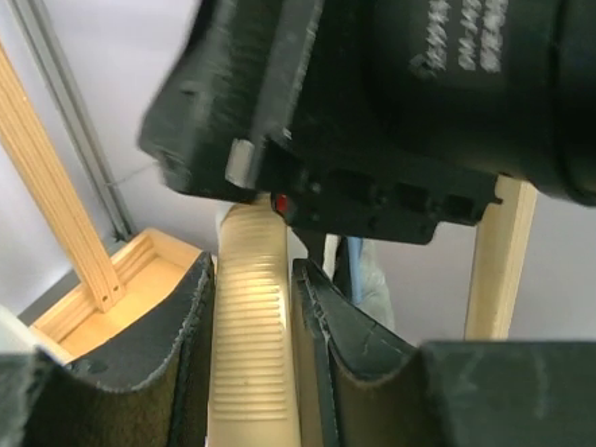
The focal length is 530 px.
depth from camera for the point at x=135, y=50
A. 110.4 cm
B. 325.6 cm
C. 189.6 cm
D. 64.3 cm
D.
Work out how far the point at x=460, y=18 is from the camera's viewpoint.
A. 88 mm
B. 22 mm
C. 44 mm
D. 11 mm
A.
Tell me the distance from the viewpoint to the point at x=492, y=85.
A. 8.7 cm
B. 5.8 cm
A.
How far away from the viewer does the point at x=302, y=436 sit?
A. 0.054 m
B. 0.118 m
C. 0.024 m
B.
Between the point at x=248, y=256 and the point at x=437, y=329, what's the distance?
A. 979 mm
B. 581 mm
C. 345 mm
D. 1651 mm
B.
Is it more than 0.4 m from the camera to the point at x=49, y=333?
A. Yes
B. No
A.
